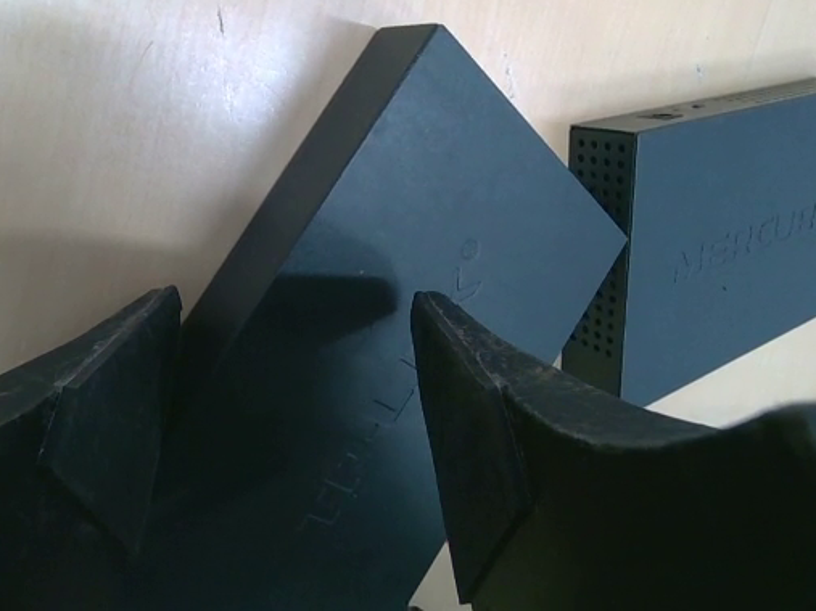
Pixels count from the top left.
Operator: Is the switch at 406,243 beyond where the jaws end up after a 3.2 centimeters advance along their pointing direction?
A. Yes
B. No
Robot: B. No
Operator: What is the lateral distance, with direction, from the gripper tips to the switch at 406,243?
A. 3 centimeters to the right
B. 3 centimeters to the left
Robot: A. 3 centimeters to the right
